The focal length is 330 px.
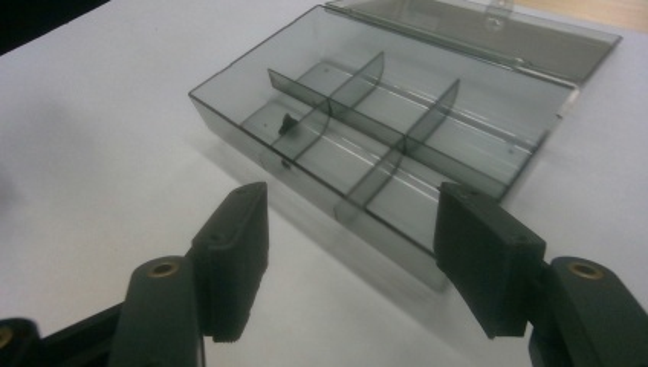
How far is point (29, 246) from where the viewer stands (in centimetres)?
21.5

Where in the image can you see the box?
(398, 130)

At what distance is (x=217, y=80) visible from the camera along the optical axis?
216 mm

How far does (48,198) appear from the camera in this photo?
9.37 inches

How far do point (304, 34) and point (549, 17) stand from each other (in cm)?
20.5

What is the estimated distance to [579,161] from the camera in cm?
19.1

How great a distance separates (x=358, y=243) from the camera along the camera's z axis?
18.1 cm

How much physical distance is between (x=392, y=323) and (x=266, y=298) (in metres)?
0.064

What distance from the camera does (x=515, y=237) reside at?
0.069m

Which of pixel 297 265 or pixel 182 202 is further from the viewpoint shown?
pixel 182 202

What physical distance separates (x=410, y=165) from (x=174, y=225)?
0.150 m

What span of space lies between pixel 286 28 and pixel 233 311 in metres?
0.217

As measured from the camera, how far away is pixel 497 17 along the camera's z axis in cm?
28.2

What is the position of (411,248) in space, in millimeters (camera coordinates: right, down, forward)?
(36, 26, 132)

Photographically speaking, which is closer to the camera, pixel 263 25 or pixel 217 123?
pixel 217 123

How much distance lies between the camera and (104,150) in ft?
0.849

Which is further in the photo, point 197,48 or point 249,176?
point 197,48

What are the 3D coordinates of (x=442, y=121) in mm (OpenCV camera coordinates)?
(79, -41, 218)
